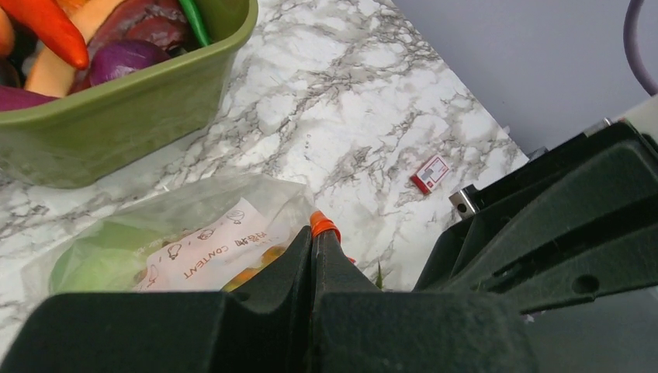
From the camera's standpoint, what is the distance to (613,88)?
55.5 centimetres

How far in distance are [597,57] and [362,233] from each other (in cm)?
48.9

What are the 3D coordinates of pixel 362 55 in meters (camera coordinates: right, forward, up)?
(0.054, 0.593, 0.239)

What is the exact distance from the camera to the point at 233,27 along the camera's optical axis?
1.149 ft

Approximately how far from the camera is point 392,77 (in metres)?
0.60

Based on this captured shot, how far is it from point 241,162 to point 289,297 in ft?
1.25

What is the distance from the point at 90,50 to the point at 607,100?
0.74 m

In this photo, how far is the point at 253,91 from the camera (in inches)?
18.92

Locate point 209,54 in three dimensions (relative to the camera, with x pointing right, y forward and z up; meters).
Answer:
(-0.101, 0.275, 0.112)

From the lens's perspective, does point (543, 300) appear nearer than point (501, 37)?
Yes

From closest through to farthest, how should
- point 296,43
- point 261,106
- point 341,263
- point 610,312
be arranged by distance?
point 341,263 < point 261,106 < point 296,43 < point 610,312

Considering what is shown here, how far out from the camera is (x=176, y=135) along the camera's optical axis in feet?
1.26

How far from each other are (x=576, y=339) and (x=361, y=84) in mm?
541

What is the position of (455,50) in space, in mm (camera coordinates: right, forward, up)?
(257, 693, 290)

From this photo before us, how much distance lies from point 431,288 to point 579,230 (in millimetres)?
67

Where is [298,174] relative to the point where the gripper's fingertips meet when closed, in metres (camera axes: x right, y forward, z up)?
(-0.038, 0.309, 0.041)

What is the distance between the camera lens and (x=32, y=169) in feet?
0.93

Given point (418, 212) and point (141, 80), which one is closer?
point (141, 80)

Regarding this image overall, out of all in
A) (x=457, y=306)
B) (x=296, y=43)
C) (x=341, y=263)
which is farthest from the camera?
(x=296, y=43)

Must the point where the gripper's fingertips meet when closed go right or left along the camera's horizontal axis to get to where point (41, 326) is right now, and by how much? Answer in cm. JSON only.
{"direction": "left", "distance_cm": 2.0}

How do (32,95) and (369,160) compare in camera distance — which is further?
(369,160)

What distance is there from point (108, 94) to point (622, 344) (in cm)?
80.5

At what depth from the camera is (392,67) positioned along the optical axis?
612mm

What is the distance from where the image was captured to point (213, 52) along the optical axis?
0.909ft

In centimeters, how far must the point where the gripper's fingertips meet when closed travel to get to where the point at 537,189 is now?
10.5

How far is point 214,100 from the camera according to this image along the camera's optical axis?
36.9 cm

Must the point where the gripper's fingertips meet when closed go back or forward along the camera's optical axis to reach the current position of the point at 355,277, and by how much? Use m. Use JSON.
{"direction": "back", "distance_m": 0.061}
